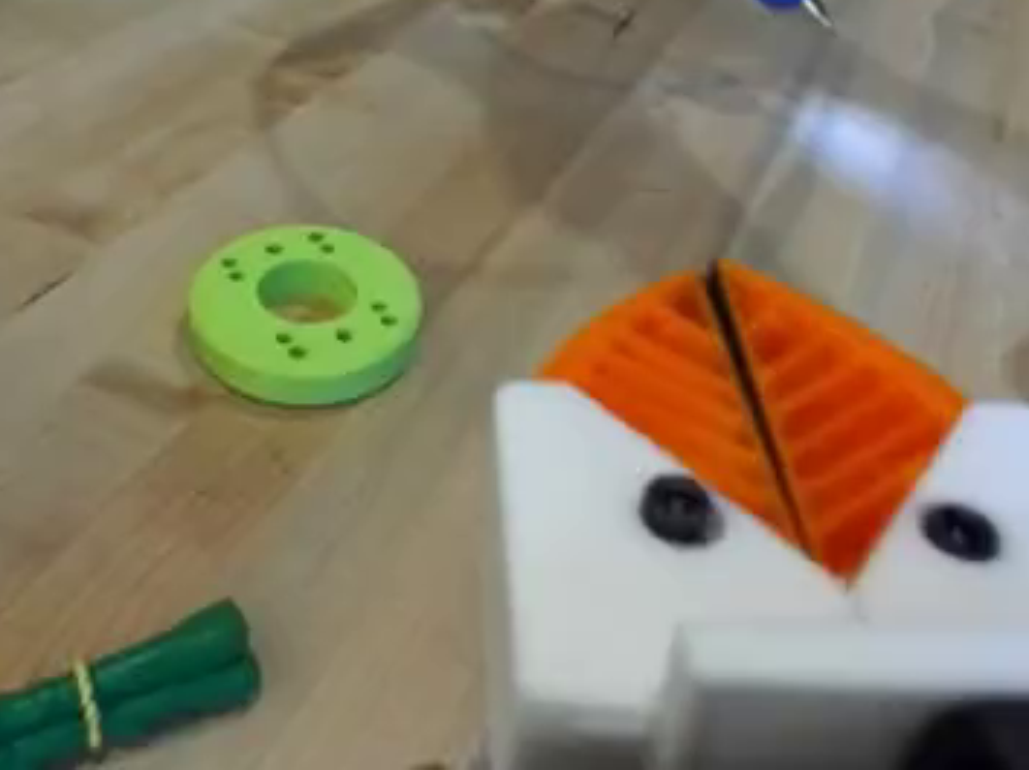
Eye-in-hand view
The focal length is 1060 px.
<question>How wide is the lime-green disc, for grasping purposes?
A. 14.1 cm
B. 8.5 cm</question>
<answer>B.</answer>
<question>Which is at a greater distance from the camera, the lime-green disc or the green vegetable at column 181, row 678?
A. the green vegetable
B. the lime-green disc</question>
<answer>B.</answer>
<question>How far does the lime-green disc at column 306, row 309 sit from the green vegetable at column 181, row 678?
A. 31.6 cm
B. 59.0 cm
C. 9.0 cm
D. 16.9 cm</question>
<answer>D.</answer>
